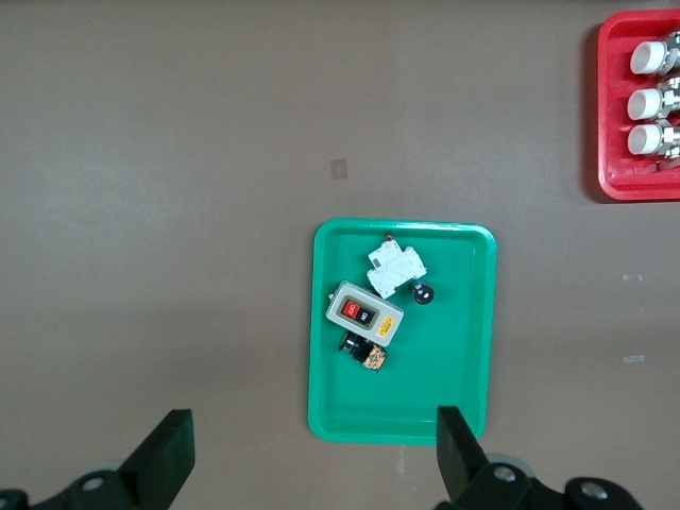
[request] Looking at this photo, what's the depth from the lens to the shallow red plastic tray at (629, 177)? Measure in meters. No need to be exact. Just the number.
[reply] 0.61
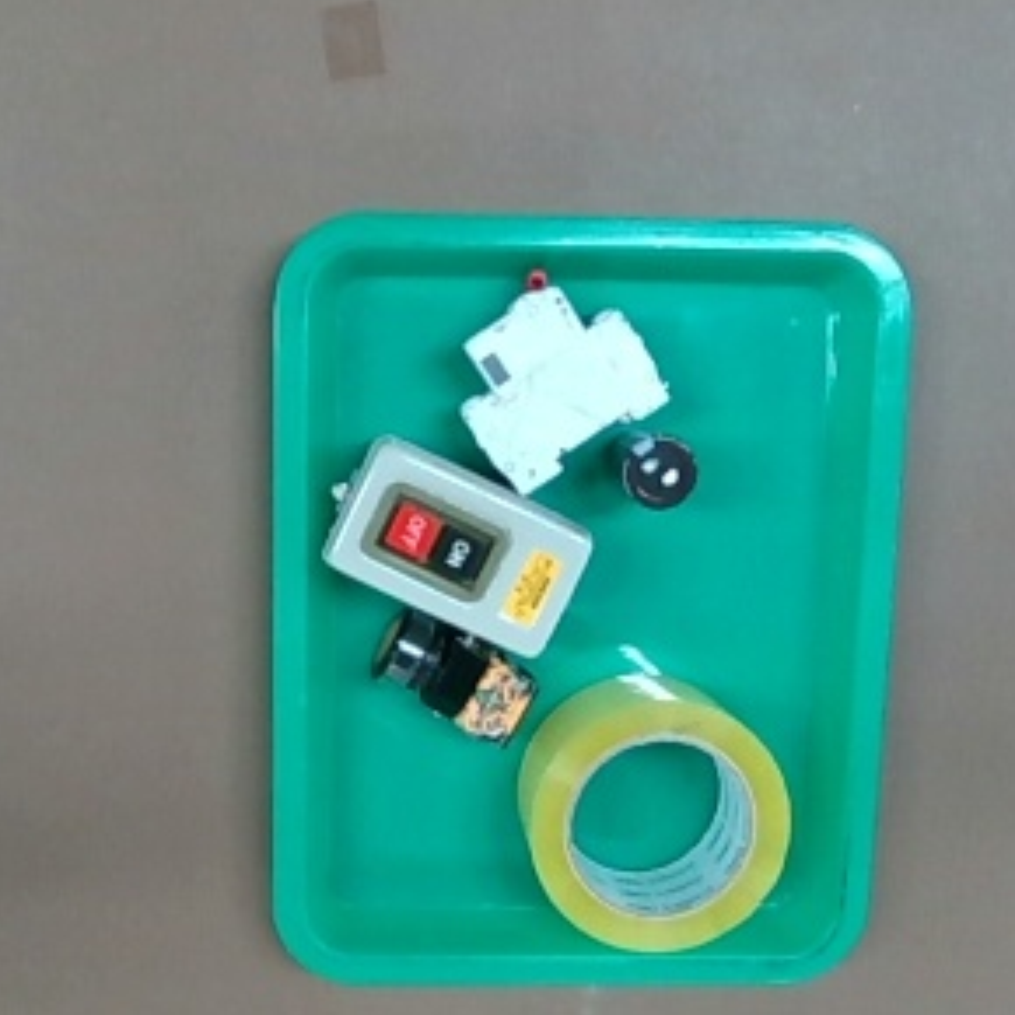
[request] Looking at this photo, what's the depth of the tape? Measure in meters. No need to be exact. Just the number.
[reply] 0.58
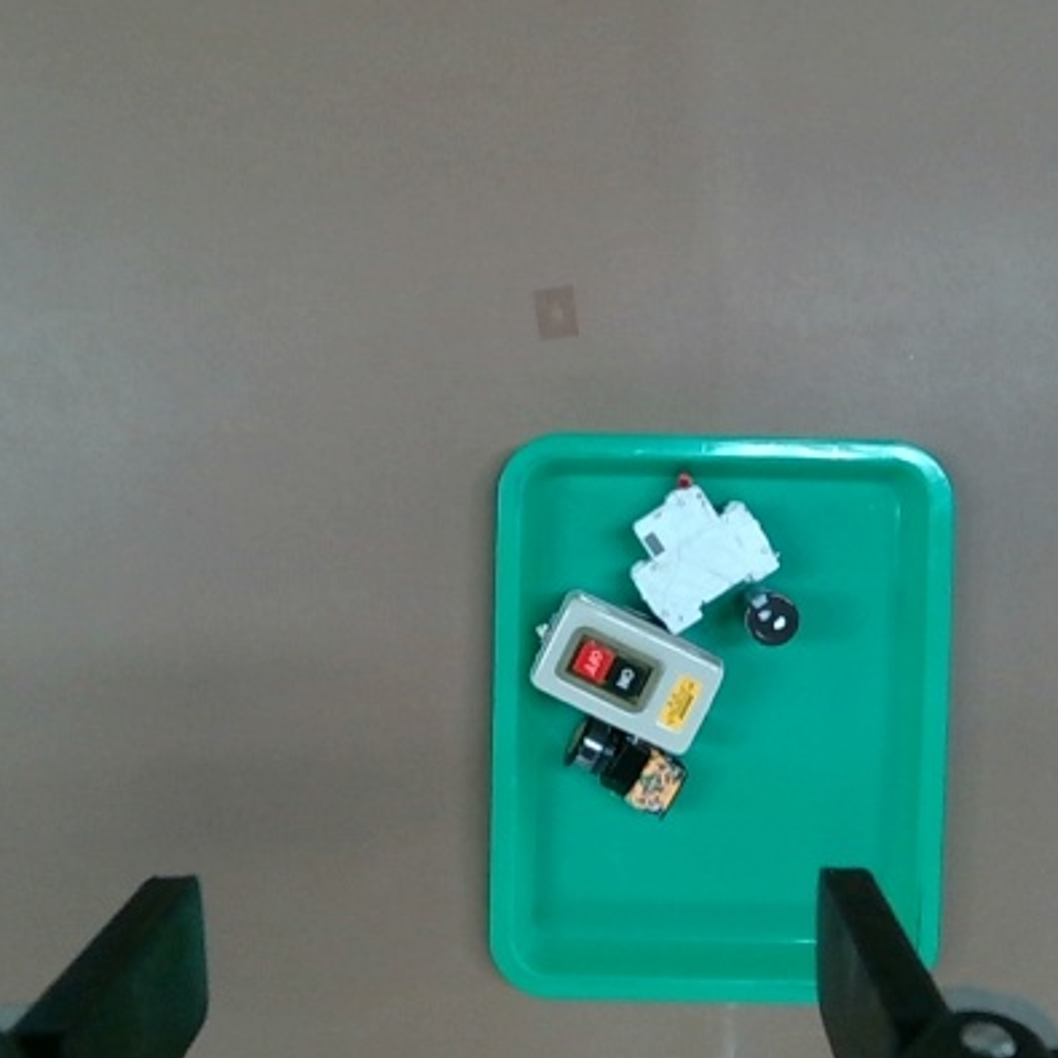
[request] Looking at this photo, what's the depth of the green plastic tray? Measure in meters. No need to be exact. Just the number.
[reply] 0.63
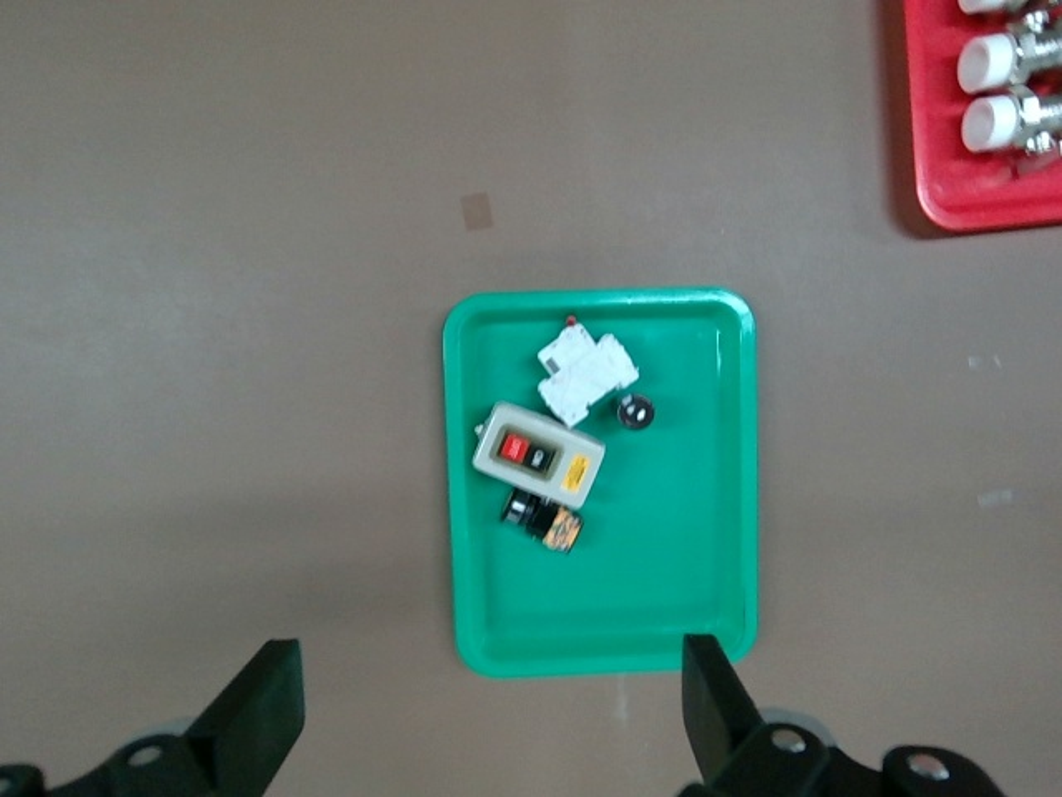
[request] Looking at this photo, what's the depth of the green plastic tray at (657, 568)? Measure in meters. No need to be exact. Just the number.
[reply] 0.58
